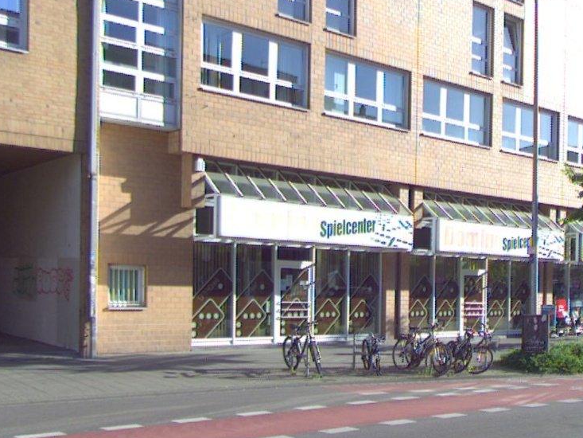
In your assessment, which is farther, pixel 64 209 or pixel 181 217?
pixel 181 217

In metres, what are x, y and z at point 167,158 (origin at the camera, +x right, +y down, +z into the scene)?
(-3.00, -1.38, 19.78)

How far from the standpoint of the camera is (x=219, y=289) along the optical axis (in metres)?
20.7

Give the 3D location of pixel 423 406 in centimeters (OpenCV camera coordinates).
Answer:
(190, 258, 1105)

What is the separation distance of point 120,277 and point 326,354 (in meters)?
5.28

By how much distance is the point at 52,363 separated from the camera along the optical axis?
1586 cm

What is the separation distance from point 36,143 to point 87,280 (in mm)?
2979

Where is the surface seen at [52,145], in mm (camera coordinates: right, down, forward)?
(-5072, -1476, 17387)

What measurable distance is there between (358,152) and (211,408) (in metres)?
12.8

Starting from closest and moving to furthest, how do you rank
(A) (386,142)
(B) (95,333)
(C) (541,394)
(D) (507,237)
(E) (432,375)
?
(C) (541,394) → (E) (432,375) → (B) (95,333) → (A) (386,142) → (D) (507,237)

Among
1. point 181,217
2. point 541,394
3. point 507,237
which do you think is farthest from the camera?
point 507,237

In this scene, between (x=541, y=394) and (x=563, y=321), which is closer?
(x=541, y=394)

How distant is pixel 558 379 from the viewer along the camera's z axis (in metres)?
15.5

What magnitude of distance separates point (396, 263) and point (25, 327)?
10860 millimetres

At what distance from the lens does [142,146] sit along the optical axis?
63.5 feet

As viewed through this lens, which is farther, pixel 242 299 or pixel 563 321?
pixel 563 321

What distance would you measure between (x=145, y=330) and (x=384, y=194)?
8201 mm

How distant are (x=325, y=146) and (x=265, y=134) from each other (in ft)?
6.61

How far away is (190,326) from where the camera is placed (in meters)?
19.8

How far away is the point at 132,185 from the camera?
19.2 meters

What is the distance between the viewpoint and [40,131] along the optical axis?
17.3m

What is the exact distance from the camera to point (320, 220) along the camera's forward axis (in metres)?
21.0

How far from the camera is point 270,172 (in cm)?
2319
